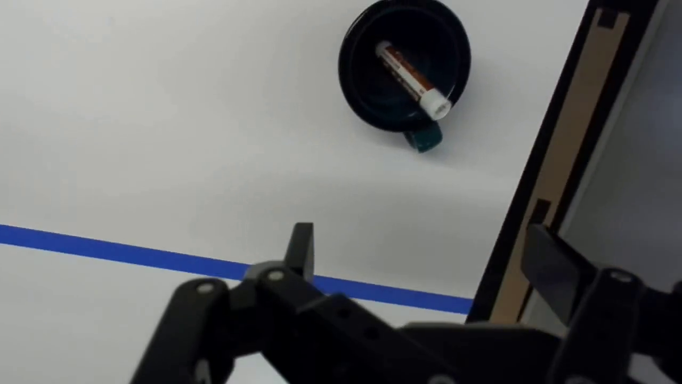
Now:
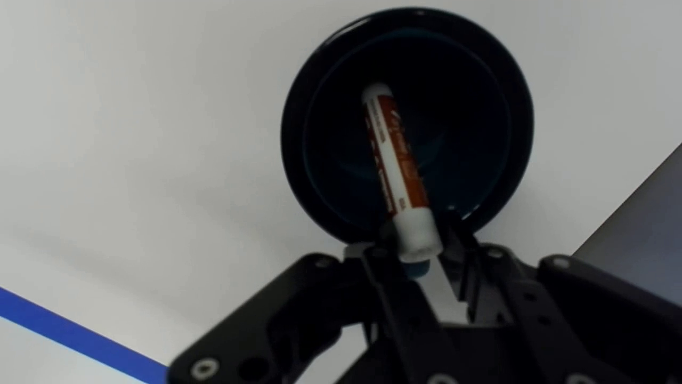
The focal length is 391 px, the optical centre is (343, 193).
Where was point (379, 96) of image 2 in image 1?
[386, 47]
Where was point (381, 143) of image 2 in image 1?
[398, 69]
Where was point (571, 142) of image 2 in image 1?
[517, 24]
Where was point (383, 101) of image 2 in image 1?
[389, 49]
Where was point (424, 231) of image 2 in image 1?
[438, 98]
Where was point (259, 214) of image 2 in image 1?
[345, 152]
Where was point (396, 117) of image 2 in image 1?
[400, 54]
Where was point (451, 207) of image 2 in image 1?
[444, 89]
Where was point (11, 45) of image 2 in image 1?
[184, 112]
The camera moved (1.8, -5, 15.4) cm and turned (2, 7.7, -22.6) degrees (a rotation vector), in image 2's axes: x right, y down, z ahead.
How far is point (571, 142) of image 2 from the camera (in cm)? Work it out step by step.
Match in image 1: (517, 24)
Lens distortion: small
Corrected for the turn = (517, 24) rotated by (-2, -7.7, 22.6) degrees = (501, 113)
Disparity in x = 501 - 571 = -70 px
Pixels from centre = 501 - 343 = 158 px
Depth = (focal length · move right - pixels from centre · move ahead) / disparity = (391 · 1.8 - 158 · 15.4) / (-70) = (703.8 - 2433.2) / (-70) = -1729.4 / (-70) = 24.7 cm
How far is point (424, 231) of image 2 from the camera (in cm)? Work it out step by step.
Match in image 1: (438, 98)
Lens distortion: small
Corrected for the turn = (438, 98) rotated by (-2, -7.7, 22.6) degrees = (410, 147)
Disparity in y = 147 - 231 = -84 px
Pixels from centre = 147 - 193 = -46 px
Depth = (focal length · move down - pixels from centre · move ahead) / disparity = (391 · (-5) - (-46) · 15.4) / (-84) = (-1955 - (-708.4)) / (-84) = -1246.6 / (-84) = 14.8 cm
